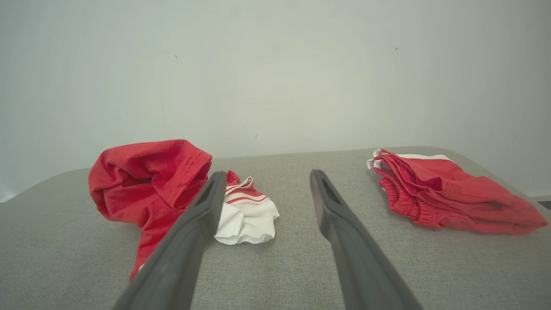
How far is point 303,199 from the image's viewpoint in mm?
323

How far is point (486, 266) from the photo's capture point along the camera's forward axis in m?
0.206

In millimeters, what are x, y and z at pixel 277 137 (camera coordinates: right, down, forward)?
(3, -100, 647)

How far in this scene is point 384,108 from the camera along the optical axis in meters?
0.585

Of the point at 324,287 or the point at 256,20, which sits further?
the point at 256,20

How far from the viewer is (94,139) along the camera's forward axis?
2.276ft

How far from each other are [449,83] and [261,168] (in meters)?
0.550

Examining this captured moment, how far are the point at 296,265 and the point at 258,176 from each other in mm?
202

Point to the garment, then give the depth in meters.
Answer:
(146, 181), 0.267 meters

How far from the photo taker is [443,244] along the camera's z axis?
23.3cm

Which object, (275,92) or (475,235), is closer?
(475,235)

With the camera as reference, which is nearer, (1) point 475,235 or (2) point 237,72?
(1) point 475,235

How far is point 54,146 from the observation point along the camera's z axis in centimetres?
71.7

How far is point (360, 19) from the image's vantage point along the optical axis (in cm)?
50.0

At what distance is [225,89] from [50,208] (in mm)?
469

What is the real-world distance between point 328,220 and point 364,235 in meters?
0.016

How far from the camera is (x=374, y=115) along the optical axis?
596 millimetres

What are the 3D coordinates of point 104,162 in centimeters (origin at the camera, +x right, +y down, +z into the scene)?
(-20.9, -0.8, 24.8)
